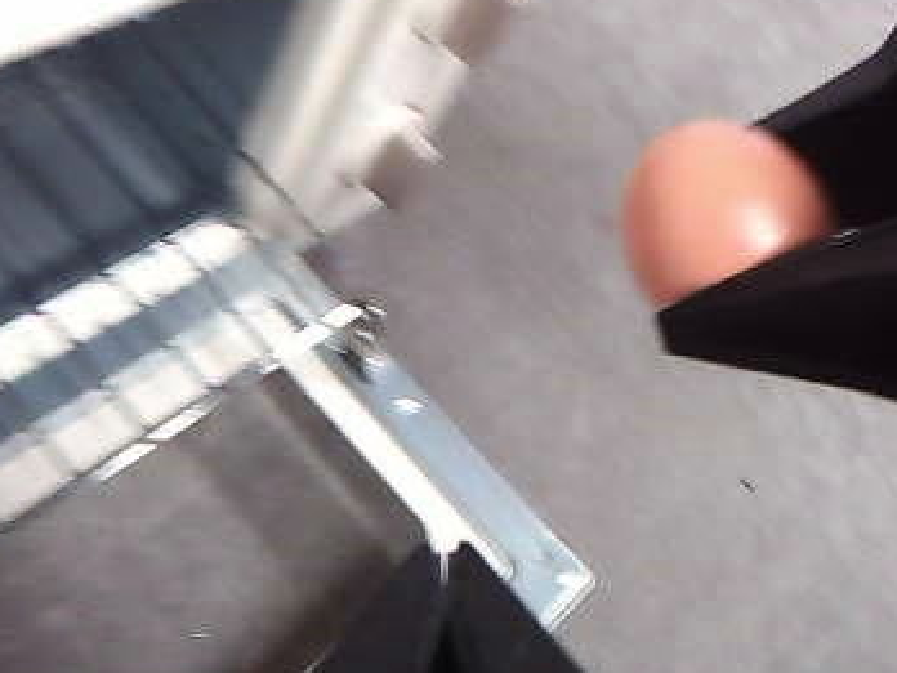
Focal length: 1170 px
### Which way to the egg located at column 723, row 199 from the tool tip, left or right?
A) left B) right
B) right

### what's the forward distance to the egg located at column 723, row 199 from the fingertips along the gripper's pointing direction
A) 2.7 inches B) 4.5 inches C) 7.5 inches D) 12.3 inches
B) 4.5 inches

